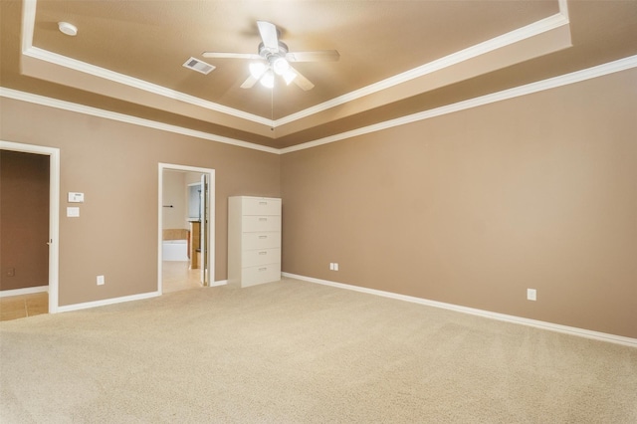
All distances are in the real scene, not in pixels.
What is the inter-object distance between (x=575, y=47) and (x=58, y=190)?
543 cm

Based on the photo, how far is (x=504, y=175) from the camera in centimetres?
332

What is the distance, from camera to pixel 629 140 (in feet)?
8.71

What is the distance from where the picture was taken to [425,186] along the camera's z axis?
155 inches

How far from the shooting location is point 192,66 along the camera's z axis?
128 inches

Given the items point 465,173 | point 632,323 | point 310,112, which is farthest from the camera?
point 310,112

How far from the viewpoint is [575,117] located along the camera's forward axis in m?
2.91

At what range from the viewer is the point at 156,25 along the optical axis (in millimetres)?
2576

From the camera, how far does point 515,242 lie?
325cm

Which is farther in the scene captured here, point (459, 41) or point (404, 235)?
point (404, 235)

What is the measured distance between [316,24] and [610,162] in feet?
9.62

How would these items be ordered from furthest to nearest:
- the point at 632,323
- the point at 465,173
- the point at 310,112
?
the point at 310,112
the point at 465,173
the point at 632,323

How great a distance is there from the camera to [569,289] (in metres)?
2.92

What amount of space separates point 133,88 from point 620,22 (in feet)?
15.2

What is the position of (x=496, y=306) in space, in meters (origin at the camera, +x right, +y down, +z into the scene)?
(1.99, 1.05, 3.36)

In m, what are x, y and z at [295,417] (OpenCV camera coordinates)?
(-0.13, 1.17, 1.70)

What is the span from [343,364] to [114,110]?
13.4ft

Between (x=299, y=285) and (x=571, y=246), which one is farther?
(x=299, y=285)

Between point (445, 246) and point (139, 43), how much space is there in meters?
3.97

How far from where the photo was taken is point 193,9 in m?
2.39

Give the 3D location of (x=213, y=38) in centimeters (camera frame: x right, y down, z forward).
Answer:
(-97, -160, 276)

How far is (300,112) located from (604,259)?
4.01 metres

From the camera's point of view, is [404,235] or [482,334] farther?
[404,235]
